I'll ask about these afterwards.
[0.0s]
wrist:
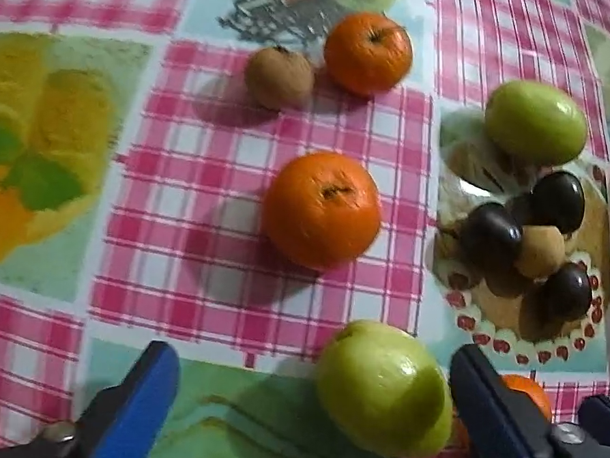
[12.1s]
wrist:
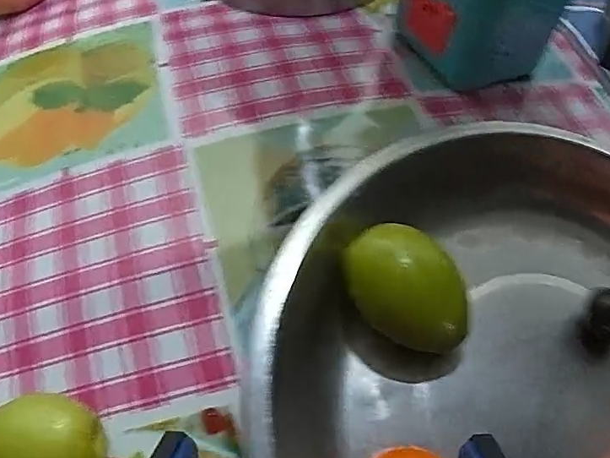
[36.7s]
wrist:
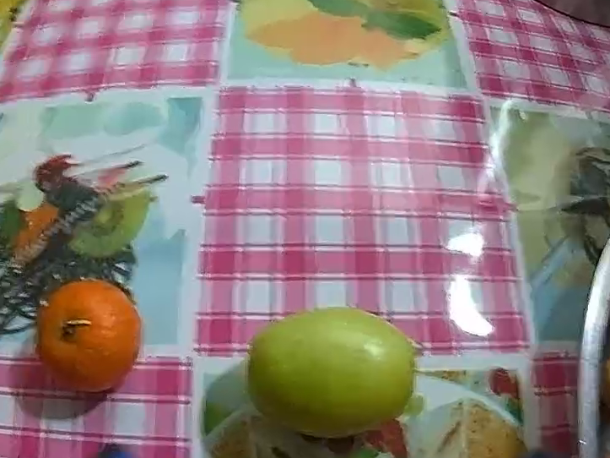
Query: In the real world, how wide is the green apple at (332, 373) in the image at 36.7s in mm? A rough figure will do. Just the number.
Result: 50
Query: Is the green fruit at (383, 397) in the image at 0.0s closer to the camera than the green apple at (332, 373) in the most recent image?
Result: Yes.
